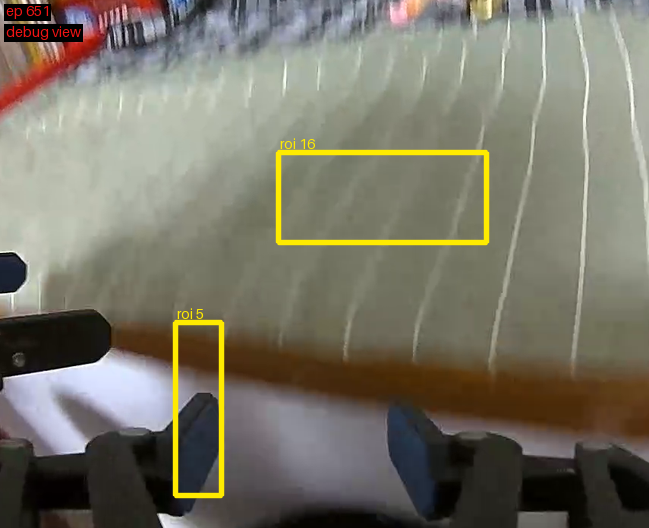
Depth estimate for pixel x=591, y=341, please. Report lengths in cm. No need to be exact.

18

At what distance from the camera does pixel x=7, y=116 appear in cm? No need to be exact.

64

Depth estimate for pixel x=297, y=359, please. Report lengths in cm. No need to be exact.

23

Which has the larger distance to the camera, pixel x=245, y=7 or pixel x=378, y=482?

pixel x=245, y=7

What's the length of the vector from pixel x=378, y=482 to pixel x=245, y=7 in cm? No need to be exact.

66

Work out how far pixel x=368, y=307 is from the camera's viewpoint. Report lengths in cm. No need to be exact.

23

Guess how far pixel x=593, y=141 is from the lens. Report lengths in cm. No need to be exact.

28

